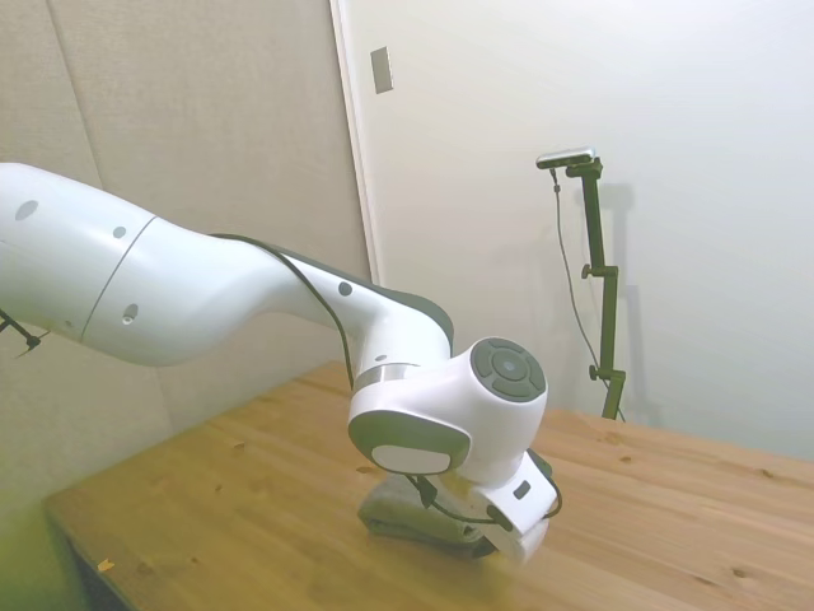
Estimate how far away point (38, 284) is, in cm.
32.2
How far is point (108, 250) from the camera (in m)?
0.333
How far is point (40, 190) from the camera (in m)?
0.328
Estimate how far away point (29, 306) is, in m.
0.330
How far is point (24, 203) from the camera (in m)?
0.320
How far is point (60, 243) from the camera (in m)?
0.322
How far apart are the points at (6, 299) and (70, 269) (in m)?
0.046
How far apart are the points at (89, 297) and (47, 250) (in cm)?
3.8
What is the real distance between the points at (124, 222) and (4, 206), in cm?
6.6
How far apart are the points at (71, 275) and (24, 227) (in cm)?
3.9
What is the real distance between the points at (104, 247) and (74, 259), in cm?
1.9
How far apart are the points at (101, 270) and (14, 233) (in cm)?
5.2
